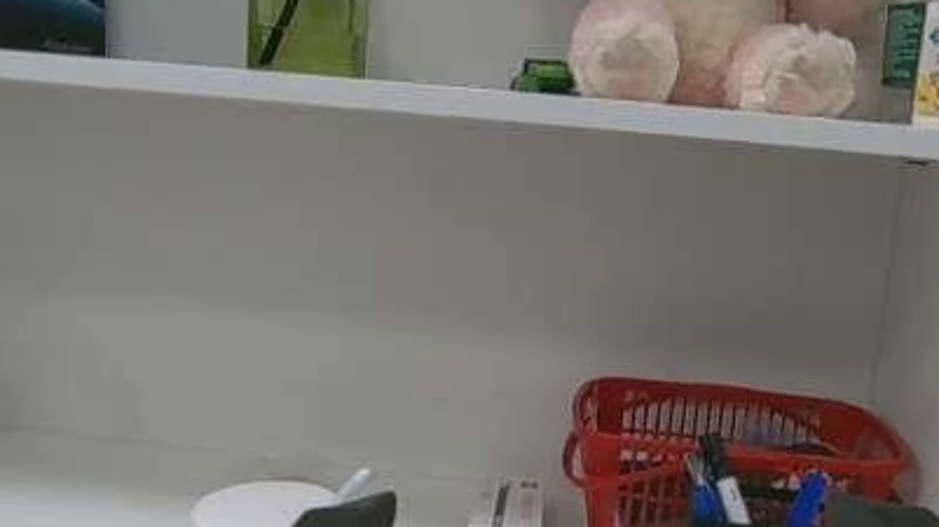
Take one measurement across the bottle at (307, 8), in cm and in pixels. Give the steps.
Physical span: about 9.4 cm
Opposite edges: (249, 5), (366, 11)
Span in the image = sqrt((366 - 249)^2 + (11 - 5)^2) = 117 px
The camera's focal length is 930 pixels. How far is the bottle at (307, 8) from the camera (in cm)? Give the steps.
Distance = focal length * physical span / span in the image = 930 * 9.4 / 117 = 74.7 cm
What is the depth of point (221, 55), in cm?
72.8
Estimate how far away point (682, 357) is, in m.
0.798
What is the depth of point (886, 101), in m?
0.619
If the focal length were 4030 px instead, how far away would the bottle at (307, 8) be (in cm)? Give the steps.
Distance = focal length * physical span / span in the image = 4030 * 9.4 / 117 = 323.8 cm
